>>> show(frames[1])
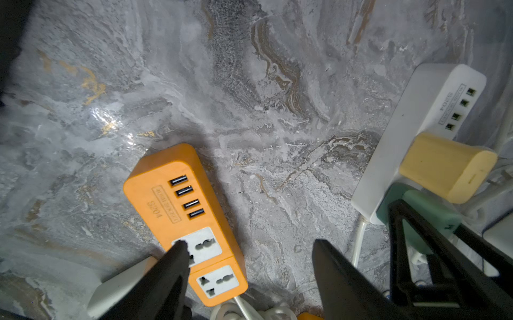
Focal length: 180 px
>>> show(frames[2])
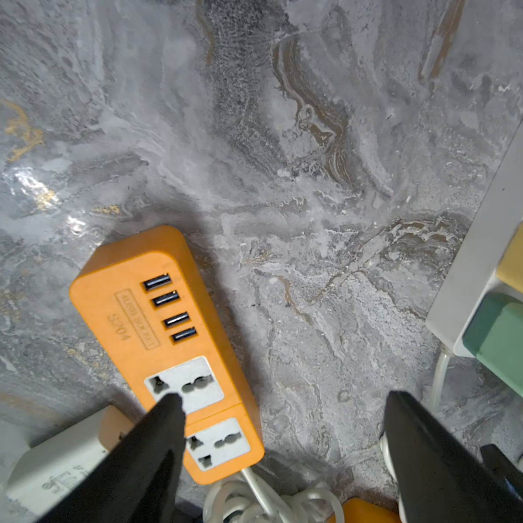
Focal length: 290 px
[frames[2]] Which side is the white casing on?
Left
